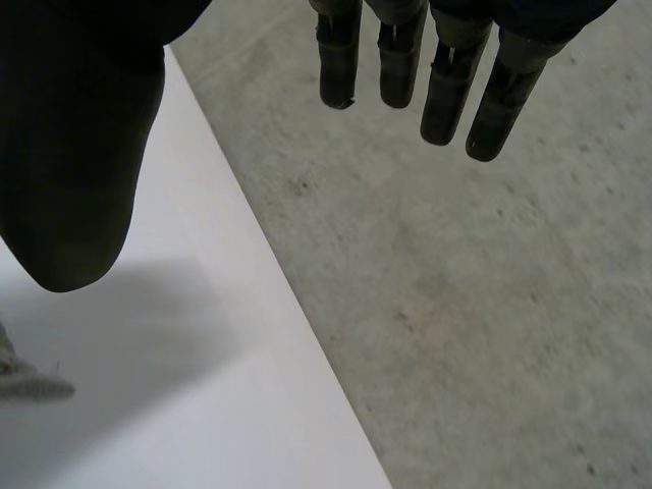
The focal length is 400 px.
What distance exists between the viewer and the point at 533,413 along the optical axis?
1.443 feet

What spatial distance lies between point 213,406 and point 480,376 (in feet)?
1.03

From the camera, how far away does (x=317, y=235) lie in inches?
20.02

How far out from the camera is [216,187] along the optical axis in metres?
0.47

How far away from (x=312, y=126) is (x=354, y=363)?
301 millimetres

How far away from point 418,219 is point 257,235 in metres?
0.20

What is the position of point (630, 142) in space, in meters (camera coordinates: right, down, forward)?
(0.322, -0.104, 0.415)

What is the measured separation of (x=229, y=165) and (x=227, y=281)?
21.3 centimetres

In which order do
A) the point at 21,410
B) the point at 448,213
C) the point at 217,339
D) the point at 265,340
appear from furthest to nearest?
the point at 448,213, the point at 265,340, the point at 217,339, the point at 21,410

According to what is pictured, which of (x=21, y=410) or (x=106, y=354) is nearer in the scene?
(x=21, y=410)

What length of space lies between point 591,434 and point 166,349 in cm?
44.3

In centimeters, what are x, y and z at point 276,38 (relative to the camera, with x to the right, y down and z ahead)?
(-6.0, -26.6, 52.3)

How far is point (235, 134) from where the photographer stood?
539 millimetres

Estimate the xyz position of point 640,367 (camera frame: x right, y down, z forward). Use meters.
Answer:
(0.330, 0.131, 0.413)

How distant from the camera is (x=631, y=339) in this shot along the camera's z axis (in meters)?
0.41

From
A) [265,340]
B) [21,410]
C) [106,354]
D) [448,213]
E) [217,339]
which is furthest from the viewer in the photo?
[448,213]

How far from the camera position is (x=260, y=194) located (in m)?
0.53

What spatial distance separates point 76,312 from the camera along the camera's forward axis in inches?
9.07

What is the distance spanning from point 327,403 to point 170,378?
0.22 meters

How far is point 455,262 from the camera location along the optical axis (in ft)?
1.52

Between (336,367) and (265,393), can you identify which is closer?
(265,393)

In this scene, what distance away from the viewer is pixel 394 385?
0.48 meters
